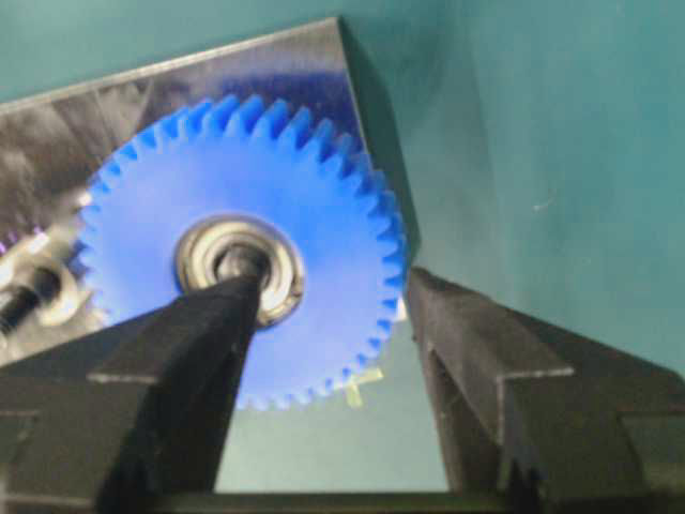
How do the gear at (322,205) and the surface at (130,41) compare, which is closer to the camera?
The gear at (322,205)
